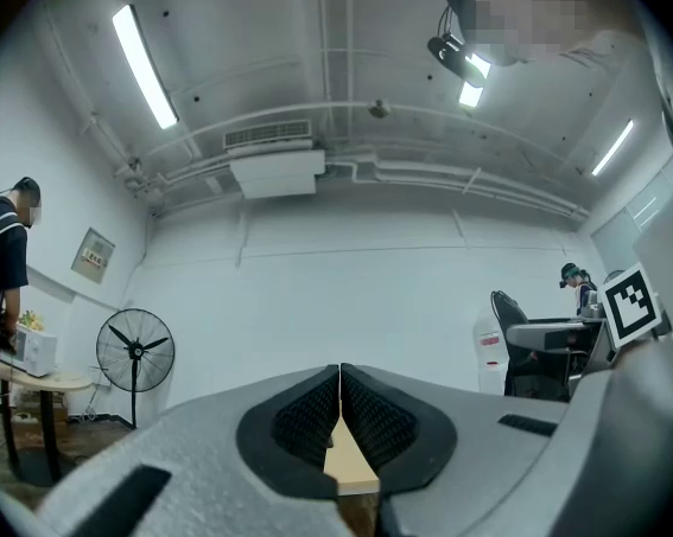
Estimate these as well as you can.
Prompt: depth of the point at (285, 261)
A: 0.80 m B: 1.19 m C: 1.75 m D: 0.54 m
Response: C

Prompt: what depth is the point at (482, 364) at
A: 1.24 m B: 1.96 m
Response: A

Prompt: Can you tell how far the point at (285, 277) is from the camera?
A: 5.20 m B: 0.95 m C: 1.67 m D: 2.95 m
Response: C

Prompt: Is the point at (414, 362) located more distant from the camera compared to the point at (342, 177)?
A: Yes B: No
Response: B

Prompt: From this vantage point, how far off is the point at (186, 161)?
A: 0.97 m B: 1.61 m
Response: B

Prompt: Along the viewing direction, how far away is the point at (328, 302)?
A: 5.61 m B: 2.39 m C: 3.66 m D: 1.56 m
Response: D

